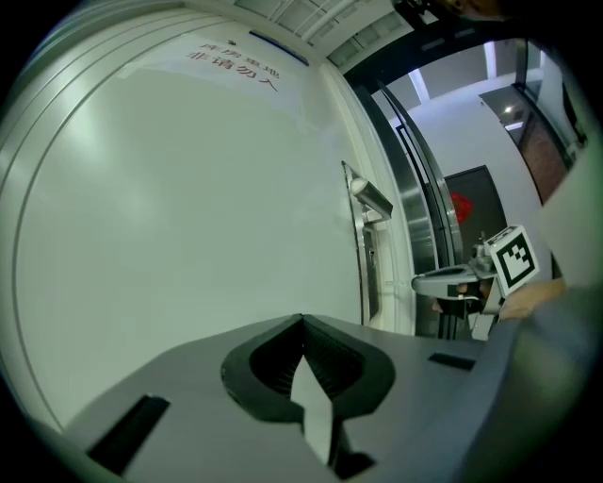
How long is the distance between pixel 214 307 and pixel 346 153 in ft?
1.273

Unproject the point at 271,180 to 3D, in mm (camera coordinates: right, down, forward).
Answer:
(-37, -72, 156)

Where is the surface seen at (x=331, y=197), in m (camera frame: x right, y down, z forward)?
(0.046, -0.074, 0.226)

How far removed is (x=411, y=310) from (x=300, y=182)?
39.3 cm

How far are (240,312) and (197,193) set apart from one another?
0.362ft

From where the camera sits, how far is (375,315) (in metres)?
0.246

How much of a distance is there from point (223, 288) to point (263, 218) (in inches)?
3.01

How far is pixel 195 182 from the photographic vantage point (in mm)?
103

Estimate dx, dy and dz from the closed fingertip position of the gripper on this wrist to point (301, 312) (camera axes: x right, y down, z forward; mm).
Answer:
(-10, 26, 40)

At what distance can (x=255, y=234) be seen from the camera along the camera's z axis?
13.4 cm

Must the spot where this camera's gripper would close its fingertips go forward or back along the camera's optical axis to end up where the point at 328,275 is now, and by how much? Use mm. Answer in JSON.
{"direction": "forward", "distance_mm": 78}

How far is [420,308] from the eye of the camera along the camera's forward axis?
0.415 m

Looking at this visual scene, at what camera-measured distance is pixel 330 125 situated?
296mm

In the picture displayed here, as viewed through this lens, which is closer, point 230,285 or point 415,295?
point 230,285

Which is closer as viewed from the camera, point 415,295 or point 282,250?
point 282,250

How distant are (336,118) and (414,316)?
0.602 m

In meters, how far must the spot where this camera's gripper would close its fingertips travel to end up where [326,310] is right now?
0.078

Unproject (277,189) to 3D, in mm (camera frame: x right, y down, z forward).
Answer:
(-30, -62, 160)

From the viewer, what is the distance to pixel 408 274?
30.4 centimetres

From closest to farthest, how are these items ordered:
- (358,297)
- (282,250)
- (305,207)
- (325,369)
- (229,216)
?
(325,369), (229,216), (282,250), (305,207), (358,297)

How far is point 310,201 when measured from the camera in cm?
19.2

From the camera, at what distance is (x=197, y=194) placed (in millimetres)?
103

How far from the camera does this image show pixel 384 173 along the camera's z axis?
34.3 centimetres

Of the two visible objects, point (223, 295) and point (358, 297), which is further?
point (358, 297)

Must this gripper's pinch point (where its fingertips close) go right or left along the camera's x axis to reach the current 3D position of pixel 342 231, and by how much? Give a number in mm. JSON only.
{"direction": "right", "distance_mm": 57}

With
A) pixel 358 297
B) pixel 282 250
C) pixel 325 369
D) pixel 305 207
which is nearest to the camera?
pixel 325 369

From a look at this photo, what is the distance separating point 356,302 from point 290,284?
13.9 cm
